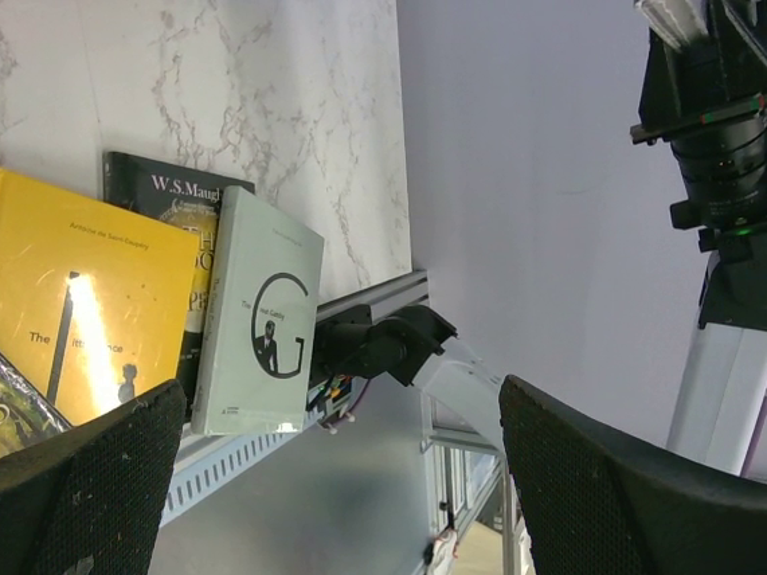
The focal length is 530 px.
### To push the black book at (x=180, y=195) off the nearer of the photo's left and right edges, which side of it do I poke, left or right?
right

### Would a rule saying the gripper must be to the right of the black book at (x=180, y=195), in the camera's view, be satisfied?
yes

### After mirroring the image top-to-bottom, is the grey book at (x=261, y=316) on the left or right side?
left

